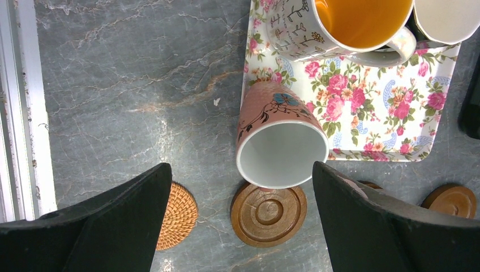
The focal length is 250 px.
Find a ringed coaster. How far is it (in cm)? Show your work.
Pixel: (269, 213)
Edge pixels: (230, 213), (304, 218)
Apparent span = √((304 - 230)² + (218 - 213)²) = 74 px
True span ≈ 10.8 cm
Distance from the camera = focal length · true span / apparent span = 250 · 10.8 / 74 = 36.5 cm
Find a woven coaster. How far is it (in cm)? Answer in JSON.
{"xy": [179, 215], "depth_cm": 31.5}
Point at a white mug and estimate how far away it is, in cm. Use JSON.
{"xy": [340, 23], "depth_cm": 27.1}
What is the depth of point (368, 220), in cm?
8.3
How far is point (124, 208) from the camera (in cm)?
9.0
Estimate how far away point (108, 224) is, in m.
0.080
